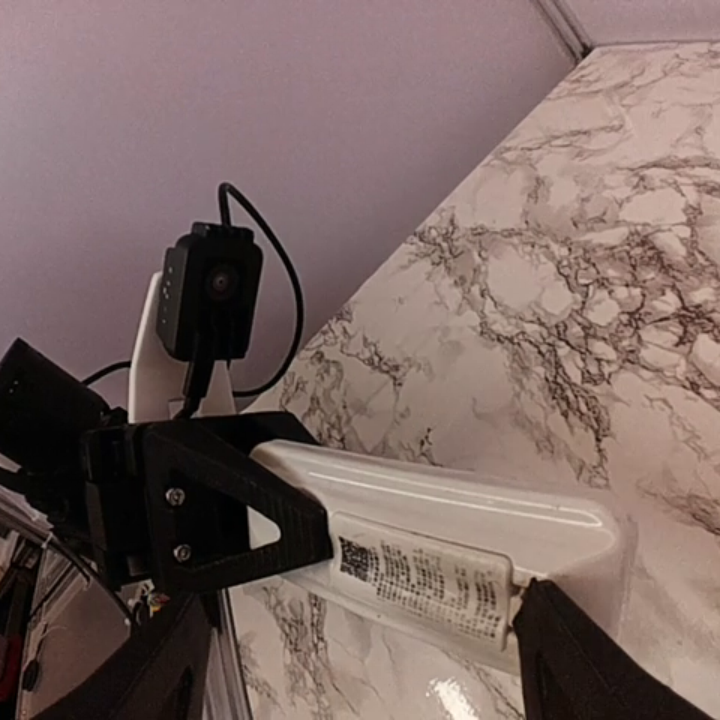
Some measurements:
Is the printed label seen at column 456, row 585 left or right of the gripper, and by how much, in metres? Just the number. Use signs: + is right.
0.021
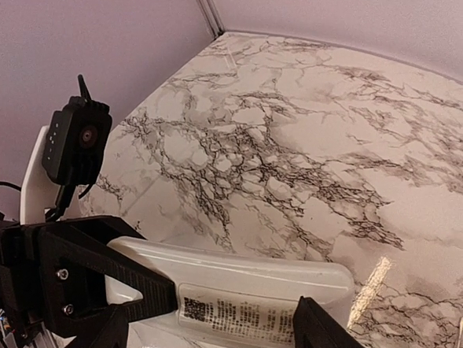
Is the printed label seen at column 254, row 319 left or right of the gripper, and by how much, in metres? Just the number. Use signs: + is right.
0.019
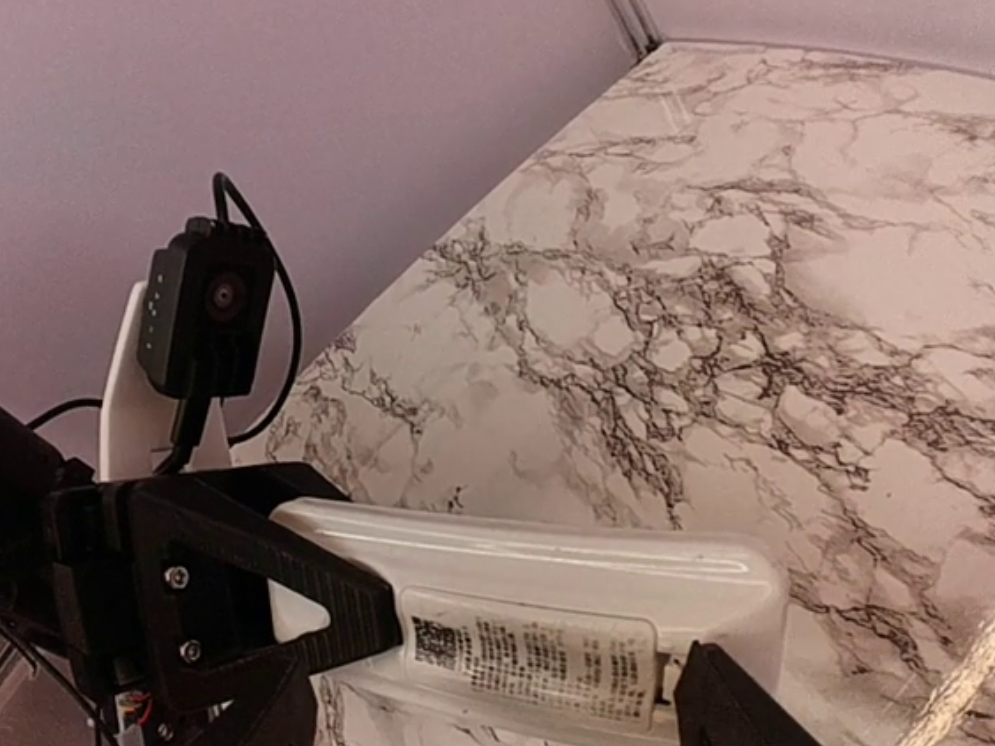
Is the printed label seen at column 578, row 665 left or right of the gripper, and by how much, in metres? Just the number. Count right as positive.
0.015
